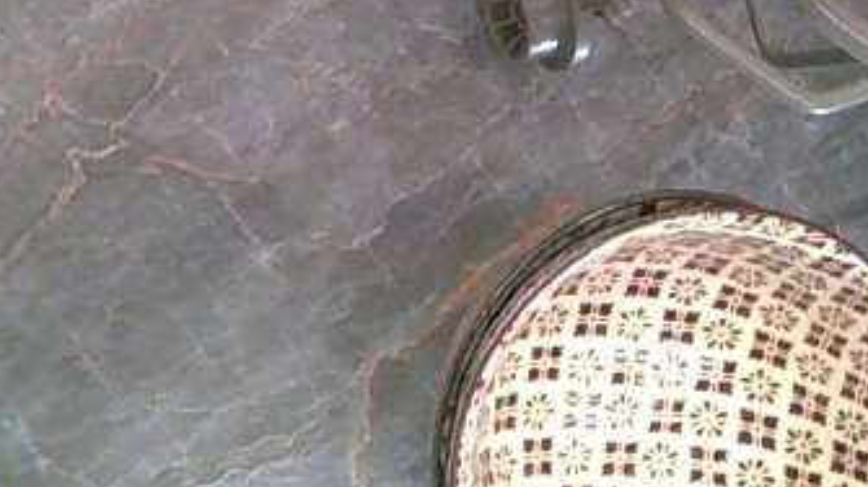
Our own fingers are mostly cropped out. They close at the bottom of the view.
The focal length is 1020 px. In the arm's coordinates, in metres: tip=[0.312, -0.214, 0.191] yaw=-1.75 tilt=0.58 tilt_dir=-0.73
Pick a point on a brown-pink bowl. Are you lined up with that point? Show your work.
Brown-pink bowl: pixel (695, 452)
Going straight down, the gripper lands at: (215, 264)
Gap right in the picture ≈ 0.123 m
Gap up in the picture ≈ -0.053 m
Picture right, in the arm's axes = (cos(yaw), sin(yaw)) = (cos(-1.75), sin(-1.75)) = (-0.178, -0.984)
Picture up, in the arm's axes = (-sin(yaw), cos(yaw)) = (0.984, -0.178)
Move = gap right · picture right + gap up · picture up = 0.123 · (-0.178, -0.984) + (-0.053) · (0.984, -0.178) = (-0.074, -0.112) m
Target = tip + move = (0.312, -0.214) + (-0.074, -0.112) = (0.238, -0.326) m
Length of the move = √((-0.074)² + (-0.112)²) = 0.134 m
Lined up (within 0.02 m)? 0.134 ≥ 0.02, so no
